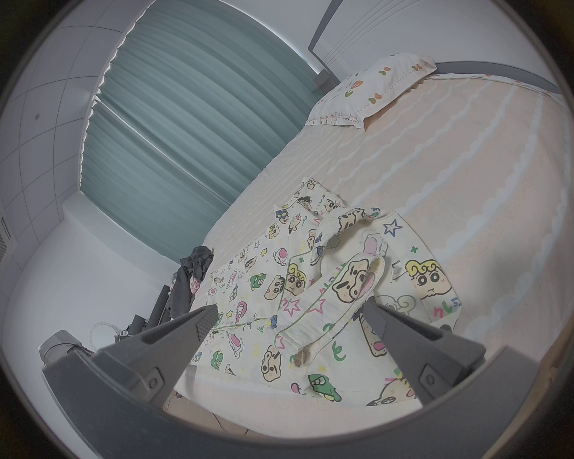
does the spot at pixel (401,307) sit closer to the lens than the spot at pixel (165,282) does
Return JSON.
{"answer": true}
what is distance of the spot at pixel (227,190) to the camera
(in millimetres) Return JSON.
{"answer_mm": 1695}
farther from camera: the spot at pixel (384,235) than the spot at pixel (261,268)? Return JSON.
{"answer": false}
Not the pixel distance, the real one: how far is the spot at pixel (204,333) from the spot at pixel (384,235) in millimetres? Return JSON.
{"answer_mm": 200}
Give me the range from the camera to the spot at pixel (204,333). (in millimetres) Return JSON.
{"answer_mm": 76}
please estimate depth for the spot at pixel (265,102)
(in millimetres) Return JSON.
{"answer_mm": 1204}
